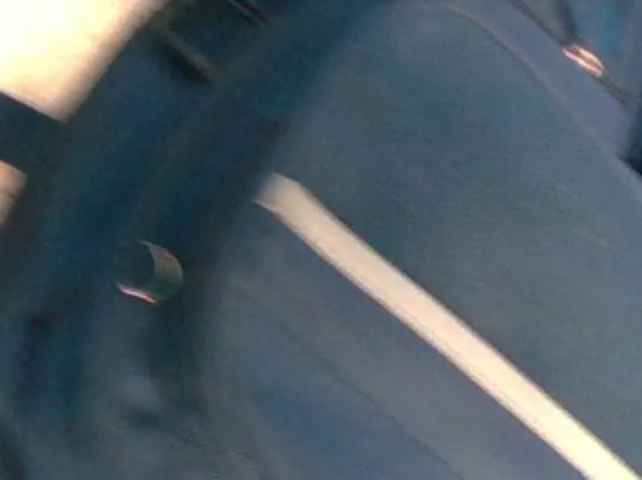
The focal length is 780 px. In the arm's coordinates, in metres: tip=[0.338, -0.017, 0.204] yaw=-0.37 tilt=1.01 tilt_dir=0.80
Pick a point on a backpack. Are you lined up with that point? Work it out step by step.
Backpack: pixel (483, 261)
Where the gripper would land if it went straight down: (90, 448)
Error right in the picture ≈ 0.091 m
Error up in the picture ≈ 0.049 m
Picture right, in the arm's axes = (cos(yaw), sin(yaw)) = (cos(-0.37), sin(-0.37)) = (0.932, -0.362)
Picture up, in the arm's axes = (-sin(yaw), cos(yaw)) = (0.362, 0.932)
Move = error right * picture right + error up * picture up = 0.091 * (0.932, -0.362) + 0.049 * (0.362, 0.932) = (0.103, 0.013) m
Target = tip + move = (0.338, -0.017) + (0.103, 0.013) = (0.441, -0.004) m
Length of the move = sqrt(0.103^2 + 0.013^2) = 0.104 m
Lined up (within 0.02 m)? 0.104 >= 0.02, so no
